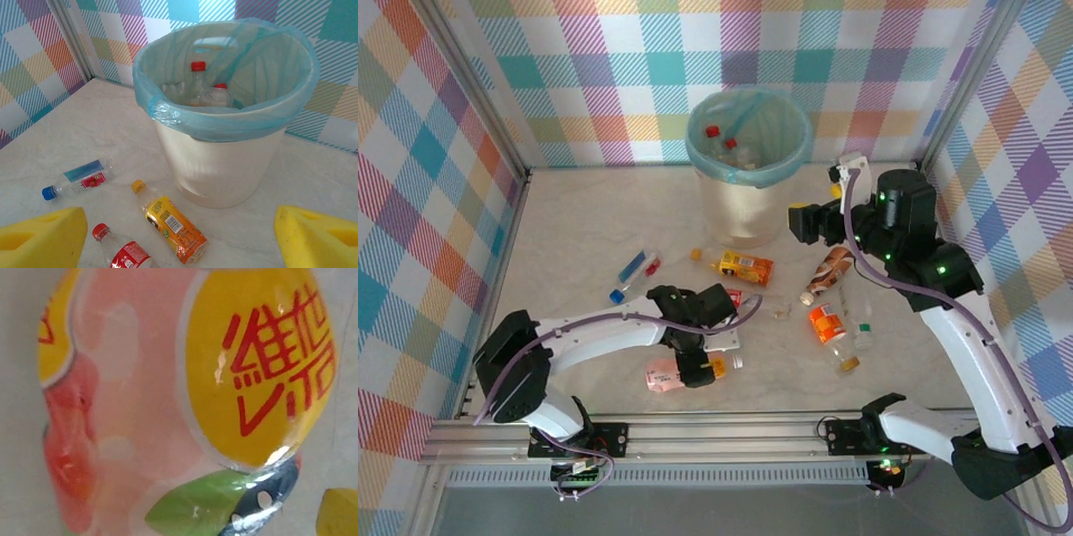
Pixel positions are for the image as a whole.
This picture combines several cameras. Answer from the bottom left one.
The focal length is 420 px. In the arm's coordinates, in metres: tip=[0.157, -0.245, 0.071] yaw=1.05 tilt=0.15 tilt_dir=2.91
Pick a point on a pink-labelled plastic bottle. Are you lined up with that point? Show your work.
Pink-labelled plastic bottle: pixel (149, 415)
Going straight down, the gripper lands at: (125, 512)
Offset right in the image ≈ 0.004 m
Offset up in the image ≈ 0.027 m
Image right, in the arm's axes = (cos(yaw), sin(yaw)) = (cos(1.05), sin(1.05)) = (0.498, 0.867)
Image up, in the arm's axes = (-sin(yaw), cos(yaw)) = (-0.867, 0.498)
Move = offset right × image right + offset up × image up = 0.004 × (0.498, 0.867) + 0.027 × (-0.867, 0.498) = (-0.021, 0.017) m
New position = tip + move = (0.157, -0.245) + (-0.021, 0.017) = (0.136, -0.228) m
Distance to move = √((-0.021)² + 0.017²) = 0.027 m
Lined up (within 0.02 m)? 0.027 ≥ 0.02, so no
